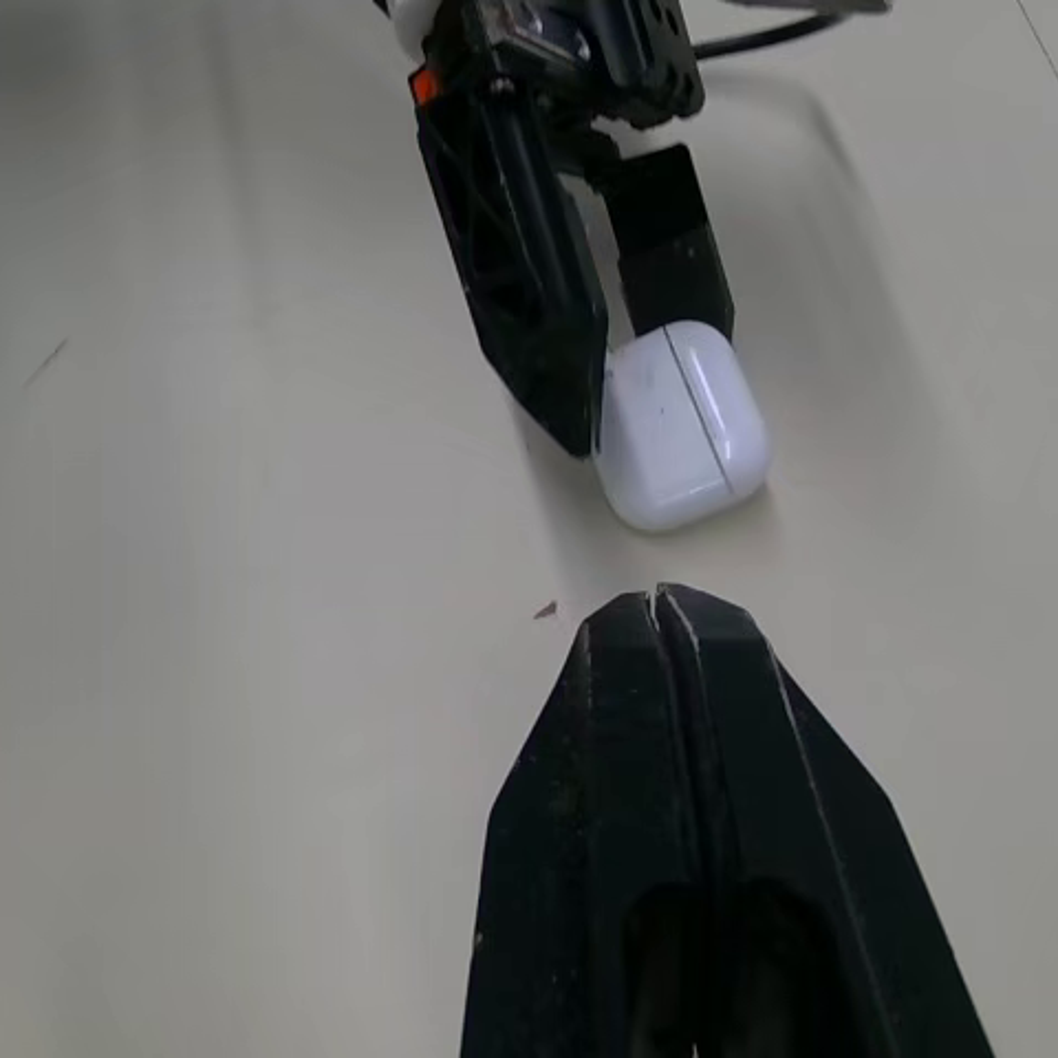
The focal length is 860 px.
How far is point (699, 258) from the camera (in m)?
0.229
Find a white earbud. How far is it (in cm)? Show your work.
Position in the image: (684, 439)
Edges: (637, 340), (707, 514)
Span in the image = √((707 − 637)² + (514 − 340)²) = 188 px
Actual span ≈ 4.9 cm
Depth = focal length × actual span / span in the image = 860 × 4.9 / 188 = 22.4 cm
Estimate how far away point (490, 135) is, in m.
0.181
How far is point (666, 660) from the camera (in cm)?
7.7
